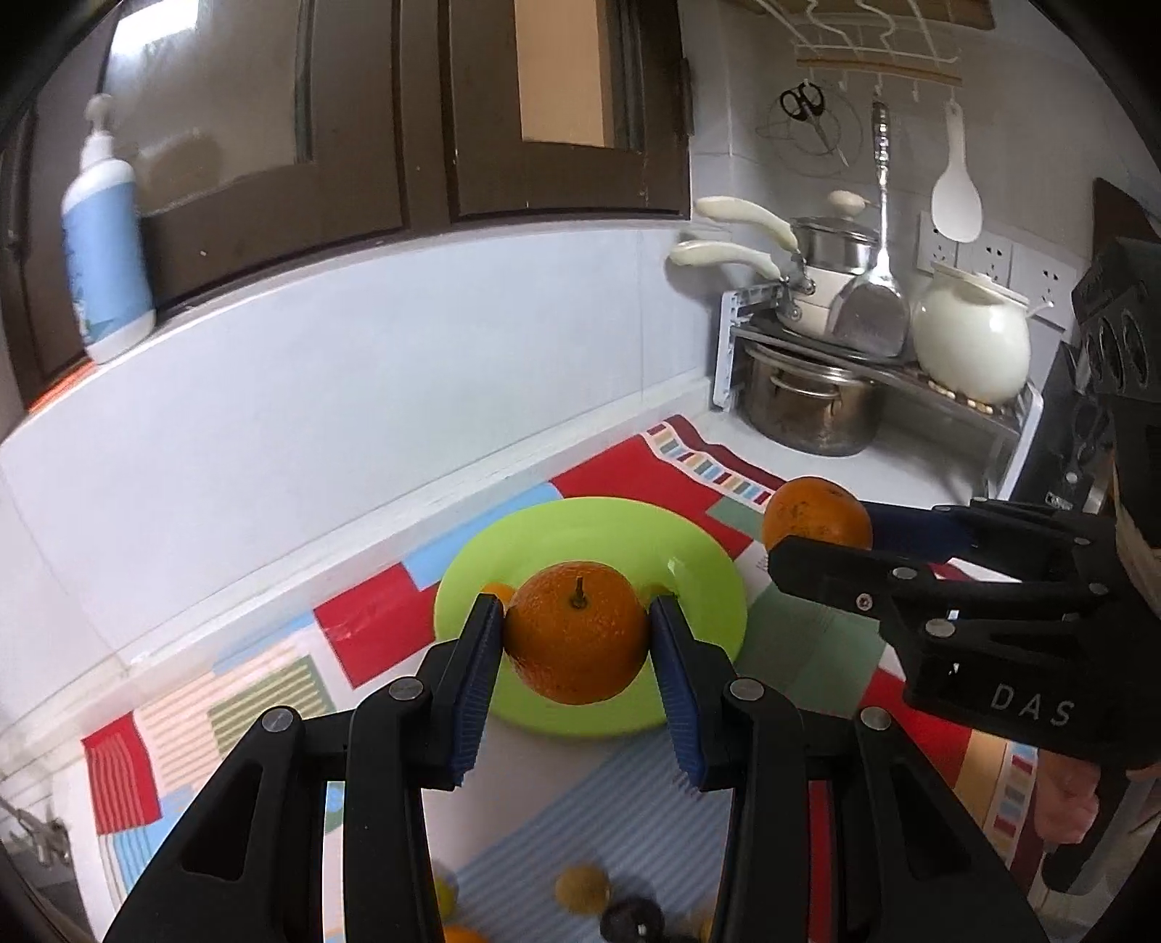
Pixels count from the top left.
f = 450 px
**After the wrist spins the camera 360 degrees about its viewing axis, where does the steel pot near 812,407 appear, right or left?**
right

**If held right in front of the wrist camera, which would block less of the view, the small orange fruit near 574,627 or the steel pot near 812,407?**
the small orange fruit

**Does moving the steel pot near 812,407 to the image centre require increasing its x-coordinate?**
no

